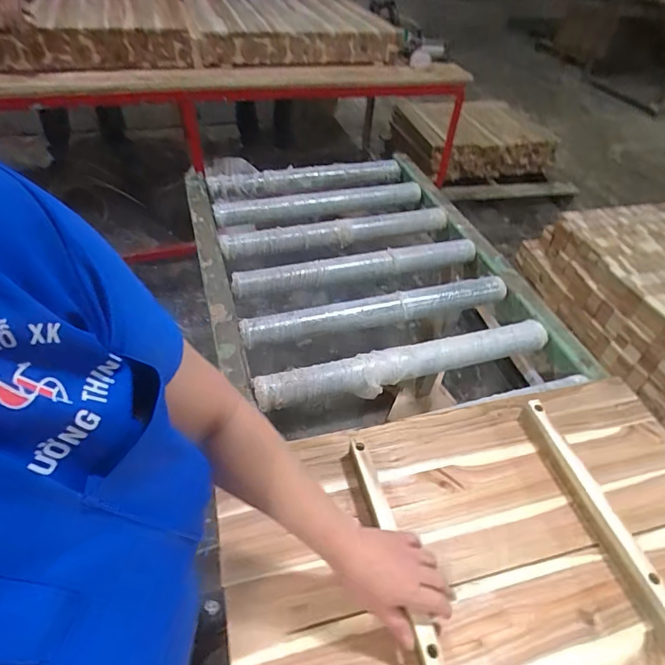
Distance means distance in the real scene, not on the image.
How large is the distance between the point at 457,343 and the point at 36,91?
154.1 centimetres

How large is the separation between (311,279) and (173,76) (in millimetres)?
994

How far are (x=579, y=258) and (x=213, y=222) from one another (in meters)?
1.268

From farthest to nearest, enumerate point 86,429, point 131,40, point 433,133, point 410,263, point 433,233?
point 433,133
point 131,40
point 433,233
point 410,263
point 86,429

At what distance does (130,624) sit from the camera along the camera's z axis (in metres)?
0.225

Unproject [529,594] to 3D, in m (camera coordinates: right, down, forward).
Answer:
(0.240, 0.320, 0.546)

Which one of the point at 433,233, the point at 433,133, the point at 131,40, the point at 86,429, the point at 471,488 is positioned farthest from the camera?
the point at 433,133

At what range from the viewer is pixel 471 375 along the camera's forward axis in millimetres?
1743

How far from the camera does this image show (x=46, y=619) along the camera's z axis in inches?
7.37

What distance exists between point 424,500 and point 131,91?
1.498 m

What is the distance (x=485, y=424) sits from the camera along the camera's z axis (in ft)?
2.362

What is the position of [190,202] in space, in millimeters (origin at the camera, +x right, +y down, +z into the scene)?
(-357, -327, 1126)

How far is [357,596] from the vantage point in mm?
526

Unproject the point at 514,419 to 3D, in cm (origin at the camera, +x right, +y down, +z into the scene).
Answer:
(29.5, 14.1, 72.3)

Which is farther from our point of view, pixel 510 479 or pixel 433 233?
pixel 433 233

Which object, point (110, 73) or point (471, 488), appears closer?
point (471, 488)

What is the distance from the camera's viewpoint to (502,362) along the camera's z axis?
1683mm

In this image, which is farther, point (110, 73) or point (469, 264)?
point (110, 73)

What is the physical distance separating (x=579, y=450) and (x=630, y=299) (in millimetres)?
933

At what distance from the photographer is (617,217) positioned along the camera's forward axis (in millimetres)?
1662

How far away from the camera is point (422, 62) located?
1687 millimetres

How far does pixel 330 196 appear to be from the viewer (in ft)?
3.986

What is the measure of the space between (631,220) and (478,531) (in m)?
1.582
